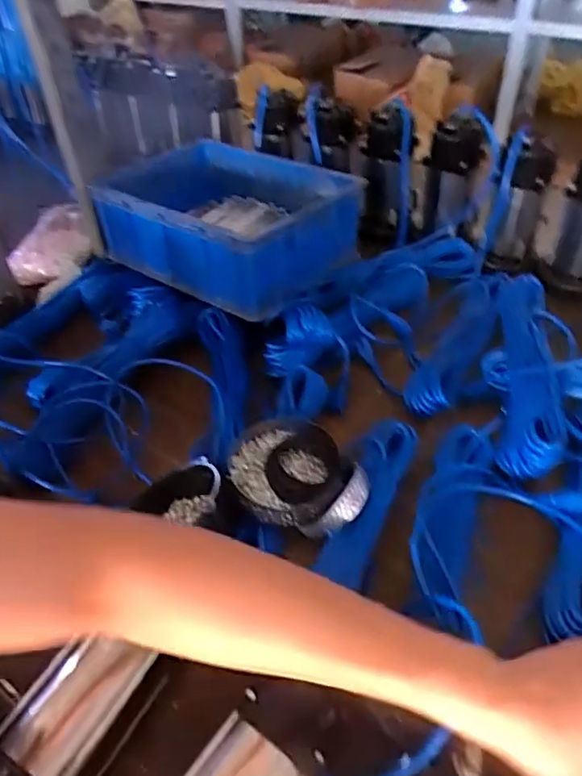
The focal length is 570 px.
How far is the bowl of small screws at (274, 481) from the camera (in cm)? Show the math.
Edges: (227, 471), (341, 471)
Real size ~ 13.8 cm
Size in pixels = 341 - 227 = 114 px
Distance from the camera = focal length * real size / size in pixels = 570 * 13.8 / 114 = 69.0 cm
